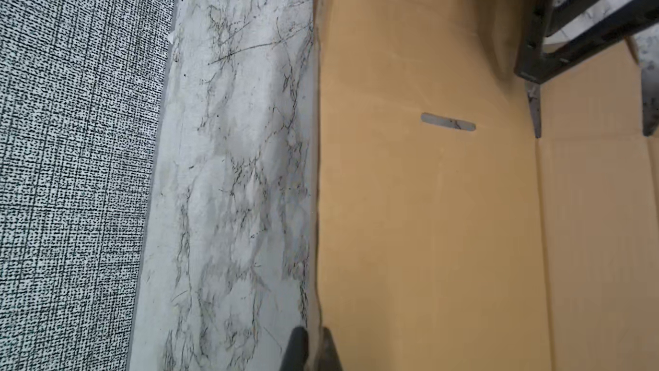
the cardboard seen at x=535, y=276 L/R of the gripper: right
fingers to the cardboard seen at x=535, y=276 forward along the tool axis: 7.5 centimeters
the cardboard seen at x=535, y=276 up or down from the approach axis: down
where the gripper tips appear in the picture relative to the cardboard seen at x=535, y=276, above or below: below
